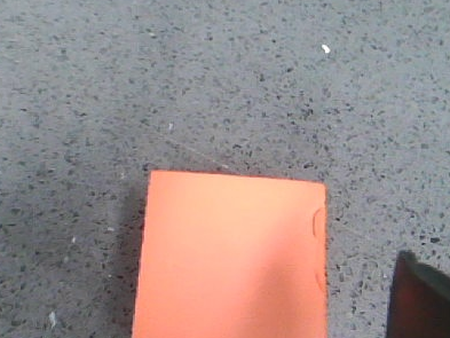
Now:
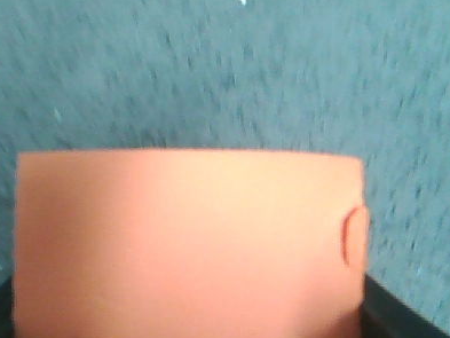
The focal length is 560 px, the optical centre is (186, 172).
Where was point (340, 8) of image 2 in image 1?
[408, 65]
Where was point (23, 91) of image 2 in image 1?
[147, 106]
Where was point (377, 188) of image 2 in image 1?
[429, 211]
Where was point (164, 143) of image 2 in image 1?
[251, 156]
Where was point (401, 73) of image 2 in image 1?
out of view
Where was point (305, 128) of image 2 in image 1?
[369, 156]
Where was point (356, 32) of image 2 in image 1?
[420, 85]
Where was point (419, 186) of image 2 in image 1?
out of view
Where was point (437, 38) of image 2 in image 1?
out of view
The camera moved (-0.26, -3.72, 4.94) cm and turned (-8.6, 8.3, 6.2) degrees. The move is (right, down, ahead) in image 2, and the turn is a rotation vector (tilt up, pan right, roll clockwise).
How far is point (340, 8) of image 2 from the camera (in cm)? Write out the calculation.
In image 1: (408, 65)
Lens distortion: small
Corrected for the turn = (408, 65) rotated by (8.6, -8.3, -6.2) degrees = (309, -38)
Disparity in y = -38 - 8 = -46 px
Pixels from centre = -38 - 172 = -210 px
Depth = (focal length · move down - pixels from centre · move ahead) / disparity = (560 · (-3.72) - (-210) · 4.94) / (-46) = (-2083.2 - (-1037.4)) / (-46) = -1045.8 / (-46) = 22.7 cm
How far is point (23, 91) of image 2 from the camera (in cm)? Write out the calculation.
In image 1: (147, 106)
Lens distortion: small
Corrected for the turn = (147, 106) rotated by (8.6, -8.3, -6.2) degrees = (50, 26)
Disparity in y = 26 - 91 = -65 px
Pixels from centre = 26 - 172 = -146 px
Depth = (focal length · move down - pixels from centre · move ahead) / disparity = (560 · (-3.72) - (-146) · 4.94) / (-65) = (-2083.2 - (-721.24)) / (-65) = -1361.96 / (-65) = 21.0 cm
